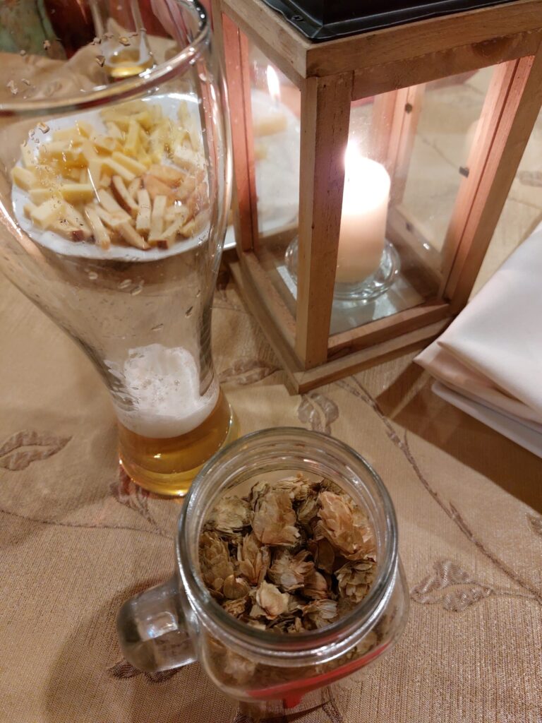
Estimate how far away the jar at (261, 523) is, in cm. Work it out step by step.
Edge pixels: (120, 608), (408, 608)
Physical span ≈ 12.0 cm
Span in the image = 408 - 120 = 288 px
Focal length ≈ 500 px
Distance = focal length · physical span / span in the image = 500 · 12.0 / 288 = 20.8 cm
